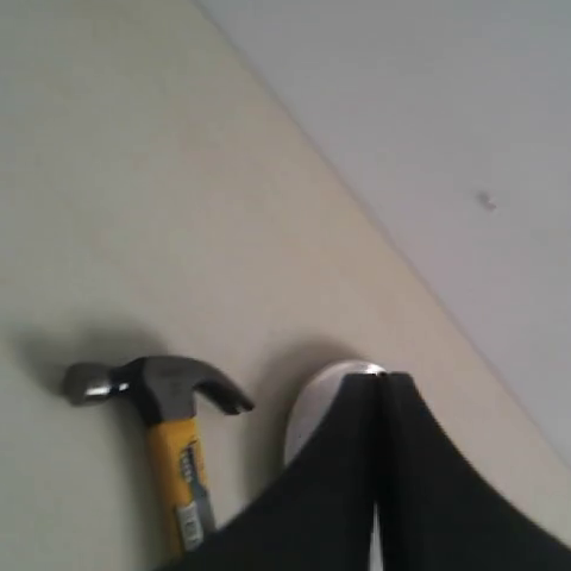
Prompt: Stitching this image onto the right end of a panorama, would the handle at (x=171, y=440) sit nearer the stitch line than the far edge?
[A] no
[B] yes
Response: B

Prompt: If this photo were mirrored side-to-side, on which side of centre would the handle at (x=171, y=440) be: right or left?
[A] right
[B] left
Response: A

